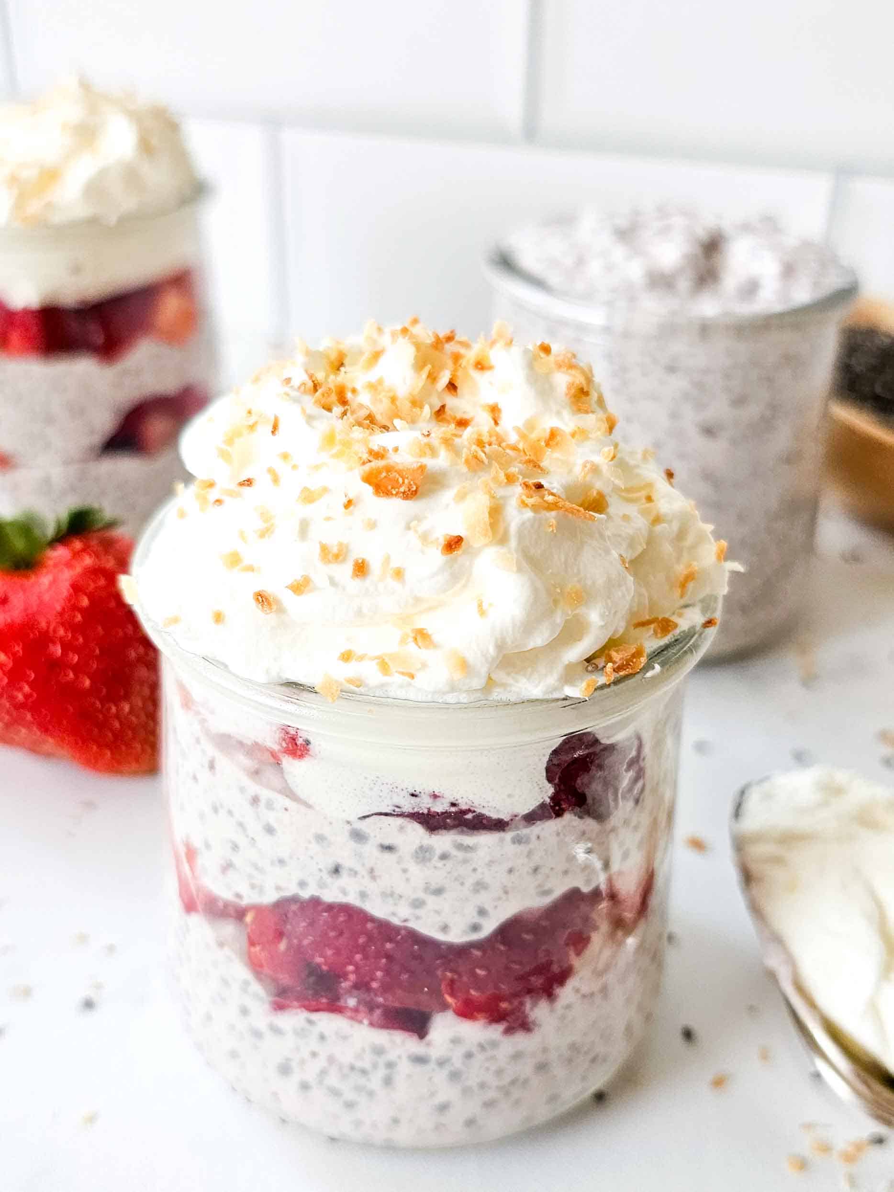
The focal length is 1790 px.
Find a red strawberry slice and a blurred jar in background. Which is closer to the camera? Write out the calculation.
Red strawberry slice: at (343, 955), depth: about 25.7 cm
Blurred jar in background: at (703, 370), depth: about 37.3 cm
Depths: 25.7 < 37.3
Closer: red strawberry slice
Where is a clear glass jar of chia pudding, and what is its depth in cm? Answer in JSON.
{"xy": [421, 894], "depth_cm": 25.1}
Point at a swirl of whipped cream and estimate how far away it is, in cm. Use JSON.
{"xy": [424, 525], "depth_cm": 24.7}
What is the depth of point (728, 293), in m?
0.384
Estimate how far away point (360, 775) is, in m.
0.247
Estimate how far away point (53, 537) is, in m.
0.361
